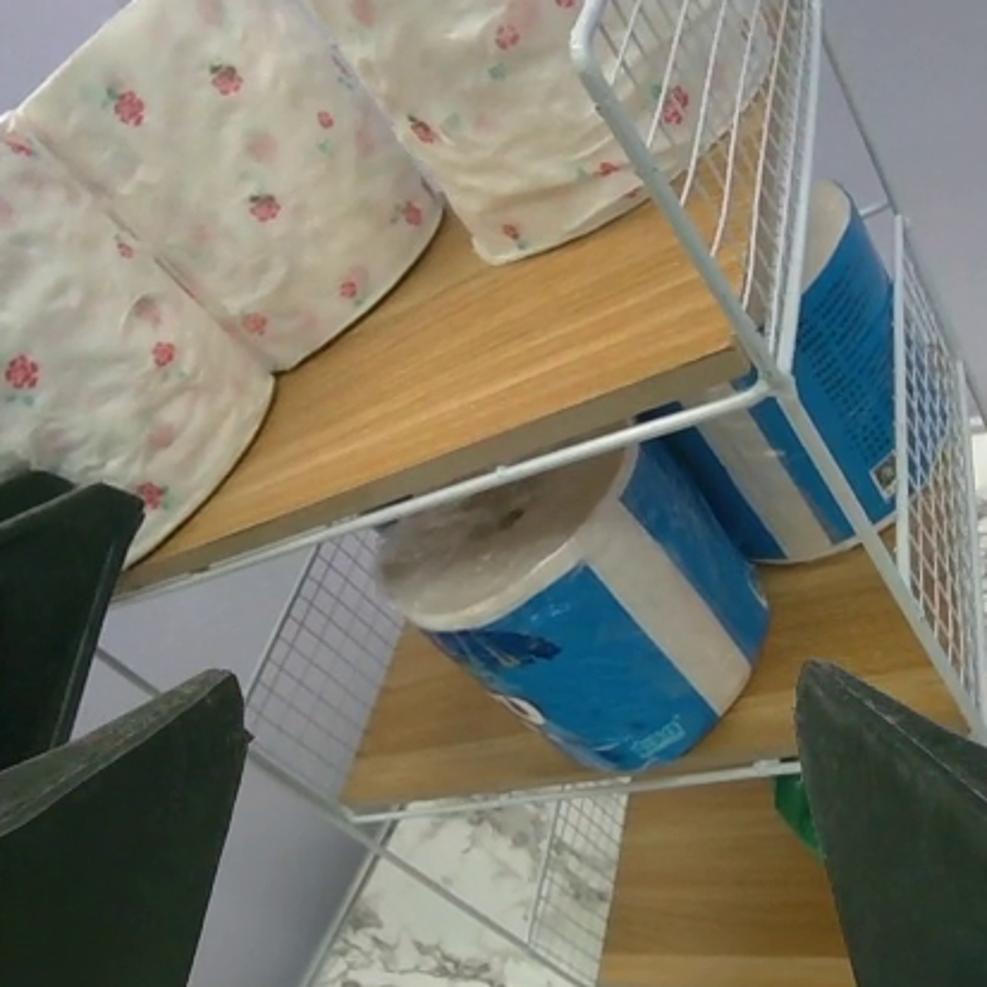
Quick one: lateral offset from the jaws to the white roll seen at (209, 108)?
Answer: Left 4.0 in
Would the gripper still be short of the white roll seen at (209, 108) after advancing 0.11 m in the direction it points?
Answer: Yes
